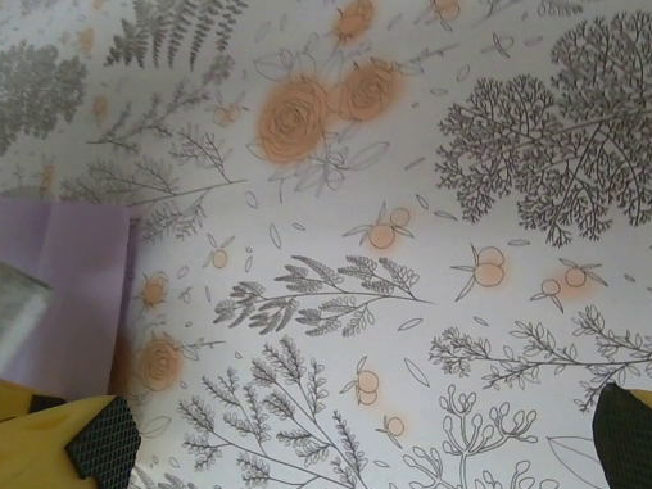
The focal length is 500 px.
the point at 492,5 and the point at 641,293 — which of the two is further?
the point at 492,5

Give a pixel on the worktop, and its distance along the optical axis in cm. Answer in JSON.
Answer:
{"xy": [499, 112], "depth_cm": 19.2}

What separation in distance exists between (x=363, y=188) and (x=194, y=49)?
0.145 m

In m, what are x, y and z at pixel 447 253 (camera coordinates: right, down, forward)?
(0.048, 0.004, 0.196)

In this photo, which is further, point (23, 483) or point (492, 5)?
point (492, 5)

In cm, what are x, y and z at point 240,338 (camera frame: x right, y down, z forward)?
(-4.0, 4.4, 24.3)

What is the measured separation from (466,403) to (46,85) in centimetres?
35.2

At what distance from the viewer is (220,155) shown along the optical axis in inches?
10.49

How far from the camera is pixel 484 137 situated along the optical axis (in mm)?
194

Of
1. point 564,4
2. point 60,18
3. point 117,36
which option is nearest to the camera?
point 564,4

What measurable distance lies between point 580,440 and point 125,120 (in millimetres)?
293

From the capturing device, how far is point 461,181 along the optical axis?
0.197 m

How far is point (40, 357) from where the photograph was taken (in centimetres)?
30.2

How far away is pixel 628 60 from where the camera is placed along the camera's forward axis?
170 mm

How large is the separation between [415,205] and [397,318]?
4.7 cm

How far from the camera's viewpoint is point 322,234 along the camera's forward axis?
0.746 feet

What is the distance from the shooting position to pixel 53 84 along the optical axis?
0.359 m

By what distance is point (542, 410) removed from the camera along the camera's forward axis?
171 mm
